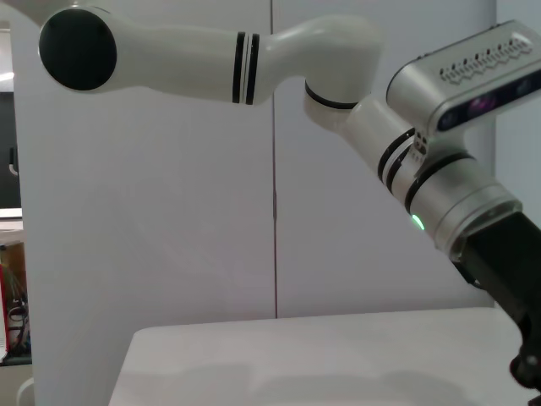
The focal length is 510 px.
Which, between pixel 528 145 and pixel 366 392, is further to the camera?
pixel 528 145

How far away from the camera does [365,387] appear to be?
0.548m

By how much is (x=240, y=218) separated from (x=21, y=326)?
1.635m

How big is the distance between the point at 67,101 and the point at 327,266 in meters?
0.436

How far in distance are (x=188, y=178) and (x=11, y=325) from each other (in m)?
1.642

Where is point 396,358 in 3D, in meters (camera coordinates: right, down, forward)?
(0.143, 0.184, 0.615)

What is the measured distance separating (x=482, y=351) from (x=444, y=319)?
11.9 centimetres

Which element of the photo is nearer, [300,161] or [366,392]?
[366,392]

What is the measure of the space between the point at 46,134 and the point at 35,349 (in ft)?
0.986

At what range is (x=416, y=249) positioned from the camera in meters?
0.800

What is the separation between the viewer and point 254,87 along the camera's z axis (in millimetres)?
410

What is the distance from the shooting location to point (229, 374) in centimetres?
58.1

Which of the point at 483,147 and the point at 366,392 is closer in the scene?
the point at 366,392

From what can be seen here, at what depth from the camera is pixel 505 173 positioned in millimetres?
768

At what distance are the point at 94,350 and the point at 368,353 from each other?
1.276 feet

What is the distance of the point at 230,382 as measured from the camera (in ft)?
1.847

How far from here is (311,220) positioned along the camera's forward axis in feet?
2.509

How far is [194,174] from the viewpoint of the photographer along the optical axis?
731mm

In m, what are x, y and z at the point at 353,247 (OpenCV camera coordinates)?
(0.118, 0.066, 0.781)

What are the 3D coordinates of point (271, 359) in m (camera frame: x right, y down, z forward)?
(-0.005, 0.187, 0.616)

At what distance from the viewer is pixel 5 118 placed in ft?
6.661
